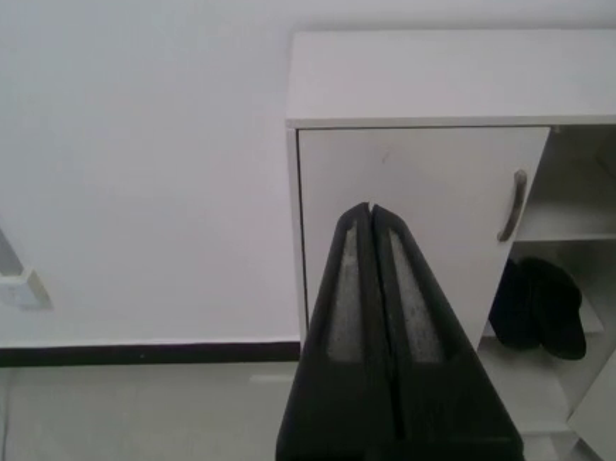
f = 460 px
Say the depth of the surface at x=449, y=85. [millimetres] Number only. -> 455
Can you tell me whether the surface at x=140, y=72 or the surface at x=89, y=301 is closer to the camera? -> surface at x=140, y=72
Please tell me the depth of the surface at x=360, y=55 as seen from the camera. [millimetres] Number only. -> 530
Depth to the surface at x=255, y=419, please. [millimetres] Number only. -> 975
